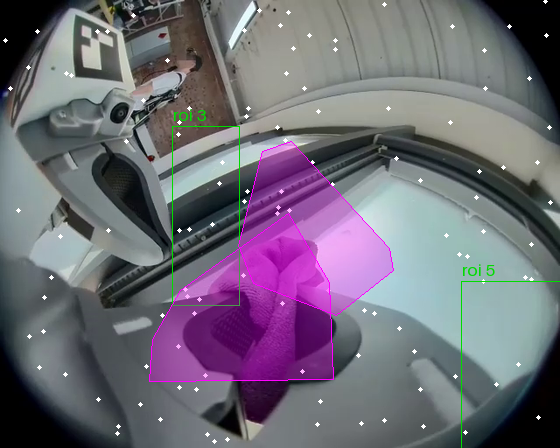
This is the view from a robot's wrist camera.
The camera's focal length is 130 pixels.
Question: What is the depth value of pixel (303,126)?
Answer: The estimated depth of pixel (303,126) from the camera is 140.9 cm.

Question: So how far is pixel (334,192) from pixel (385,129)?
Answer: The straight-line distance between pixel (334,192) and pixel (385,129) is 45.0 cm.

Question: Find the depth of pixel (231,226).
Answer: Along the camera's viewing axis, pixel (231,226) is 18.9 cm out.

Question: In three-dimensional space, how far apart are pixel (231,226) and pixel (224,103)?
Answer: Measured in 3D, the distance from pixel (231,226) to pixel (224,103) is 380.8 cm.

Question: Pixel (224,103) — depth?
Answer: The estimated depth of pixel (224,103) from the camera is 242.2 cm.

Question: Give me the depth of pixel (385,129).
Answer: From the viewpoint of this photo, pixel (385,129) is 38.0 cm away.

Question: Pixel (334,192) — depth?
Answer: The range from the camera to pixel (334,192) is 26.2 cm.

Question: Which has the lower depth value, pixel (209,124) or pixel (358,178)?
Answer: Between pixel (209,124) and pixel (358,178), the one more in the foreground is pixel (358,178).

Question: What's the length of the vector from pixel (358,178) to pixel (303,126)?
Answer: The distance of pixel (358,178) from pixel (303,126) is about 154.6 cm.

